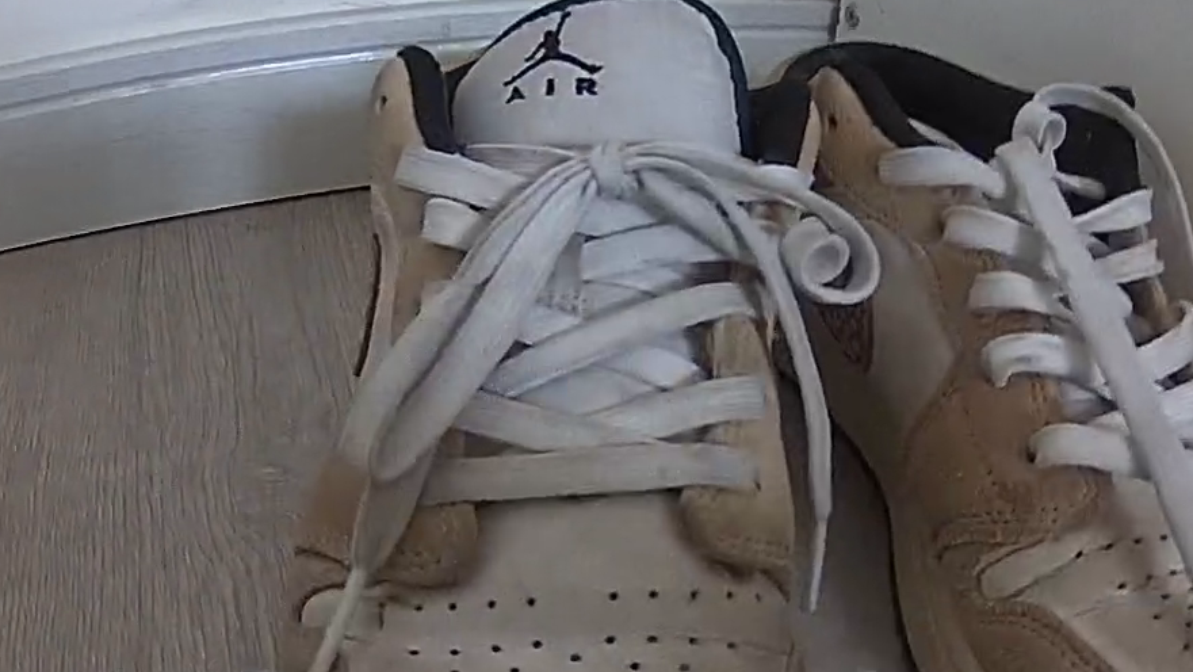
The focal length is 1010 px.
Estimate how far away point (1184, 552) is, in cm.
15.9
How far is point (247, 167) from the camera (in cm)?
26.9
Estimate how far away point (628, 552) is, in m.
0.148
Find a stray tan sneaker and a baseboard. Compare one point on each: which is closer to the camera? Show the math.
Stray tan sneaker: at (593, 390), depth ~ 15.6 cm
Baseboard: at (232, 115), depth ~ 26.0 cm
Depths: 15.6 < 26.0
Closer: stray tan sneaker
